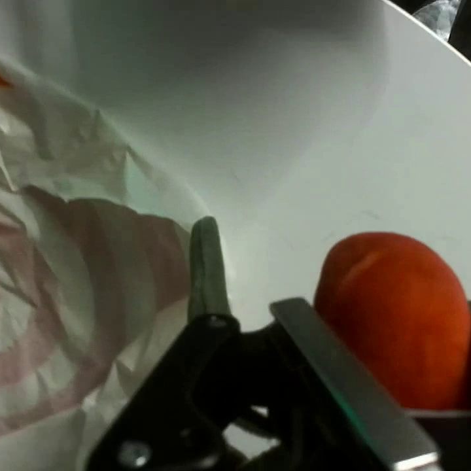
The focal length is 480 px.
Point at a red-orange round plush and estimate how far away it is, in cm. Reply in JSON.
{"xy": [392, 306], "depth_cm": 11.9}
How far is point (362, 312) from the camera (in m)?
0.121
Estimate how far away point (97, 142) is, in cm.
30.1
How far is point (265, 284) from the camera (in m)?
0.324
